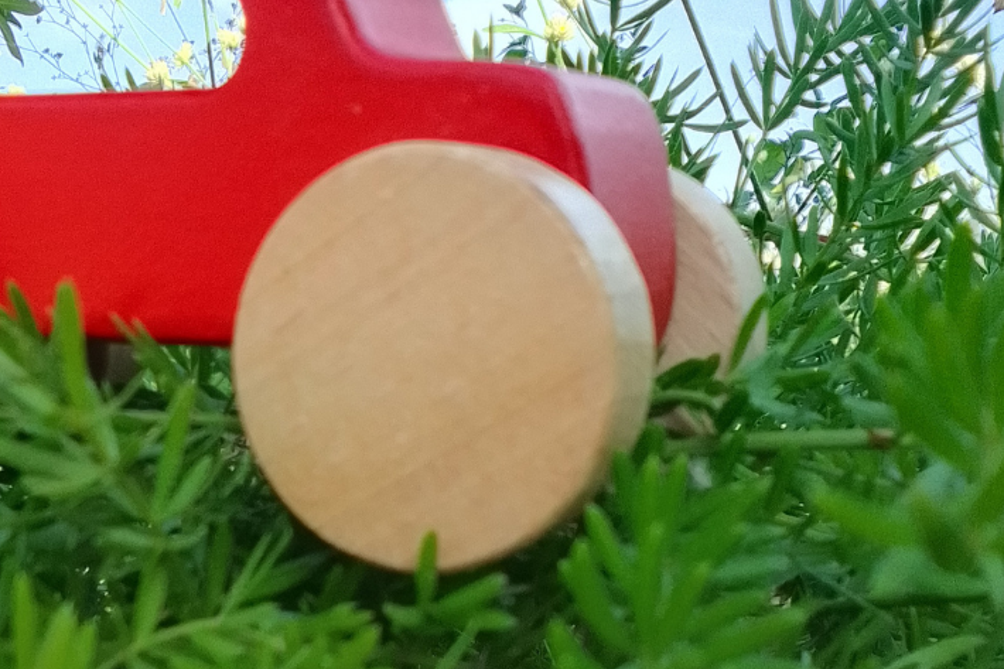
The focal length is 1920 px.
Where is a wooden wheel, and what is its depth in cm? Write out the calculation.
Location: (440, 350)
Opposite edges: (308, 524), (571, 184)
Size in the image = sqrt((571 - 308)^2 + (524 - 184)^2) = 430 px
Physical size ≈ 4.4 cm
Distance = focal length * physical size / size in the image = 1920 * 4.4 / 430 = 19.6 cm
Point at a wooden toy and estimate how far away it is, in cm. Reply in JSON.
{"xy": [194, 208], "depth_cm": 22.8}
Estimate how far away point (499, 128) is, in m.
0.211
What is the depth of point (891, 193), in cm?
26.7
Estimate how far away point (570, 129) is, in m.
0.209
